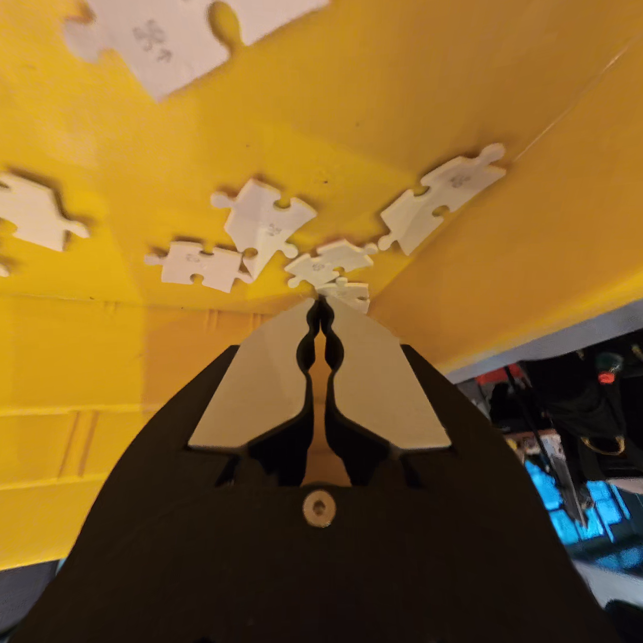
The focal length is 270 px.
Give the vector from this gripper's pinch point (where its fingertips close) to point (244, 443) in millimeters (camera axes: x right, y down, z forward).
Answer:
(-18, 39, -79)

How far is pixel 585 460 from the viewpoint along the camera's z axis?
122.2cm

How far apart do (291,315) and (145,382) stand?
0.07 metres

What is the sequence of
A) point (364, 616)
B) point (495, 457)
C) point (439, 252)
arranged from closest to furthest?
point (364, 616) → point (495, 457) → point (439, 252)

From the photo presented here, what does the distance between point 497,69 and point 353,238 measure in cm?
5.7

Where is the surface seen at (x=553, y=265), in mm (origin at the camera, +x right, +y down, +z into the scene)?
(62, -15, 73)

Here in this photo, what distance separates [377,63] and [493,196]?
5.4 cm

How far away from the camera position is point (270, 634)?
0.04 meters

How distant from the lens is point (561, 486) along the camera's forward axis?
1.59 meters

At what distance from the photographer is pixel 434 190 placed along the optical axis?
0.277 feet

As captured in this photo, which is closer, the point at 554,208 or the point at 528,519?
the point at 528,519

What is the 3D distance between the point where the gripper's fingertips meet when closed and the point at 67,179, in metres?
0.10

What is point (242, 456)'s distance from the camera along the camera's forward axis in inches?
2.42

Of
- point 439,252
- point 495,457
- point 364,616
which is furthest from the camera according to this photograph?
point 439,252

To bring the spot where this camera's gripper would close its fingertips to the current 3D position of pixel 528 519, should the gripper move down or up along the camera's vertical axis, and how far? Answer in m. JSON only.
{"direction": "down", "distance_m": 0.048}

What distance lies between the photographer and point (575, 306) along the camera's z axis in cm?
6.9

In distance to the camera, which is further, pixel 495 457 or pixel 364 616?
pixel 495 457

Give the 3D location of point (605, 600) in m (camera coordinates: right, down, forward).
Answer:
(3.076, 3.021, 2.917)

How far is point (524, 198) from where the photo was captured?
0.256ft

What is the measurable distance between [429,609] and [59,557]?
0.12 meters

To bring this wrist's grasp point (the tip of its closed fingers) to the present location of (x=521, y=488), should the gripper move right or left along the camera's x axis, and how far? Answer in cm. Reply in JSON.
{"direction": "right", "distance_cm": 4.1}

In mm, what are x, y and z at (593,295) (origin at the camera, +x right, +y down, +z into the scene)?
(67, -6, 66)

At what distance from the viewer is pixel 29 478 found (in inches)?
3.73

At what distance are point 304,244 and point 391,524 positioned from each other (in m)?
0.09

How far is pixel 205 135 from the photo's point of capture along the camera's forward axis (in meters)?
0.07

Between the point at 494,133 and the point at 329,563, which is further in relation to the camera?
the point at 494,133

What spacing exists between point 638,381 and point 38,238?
1670 mm
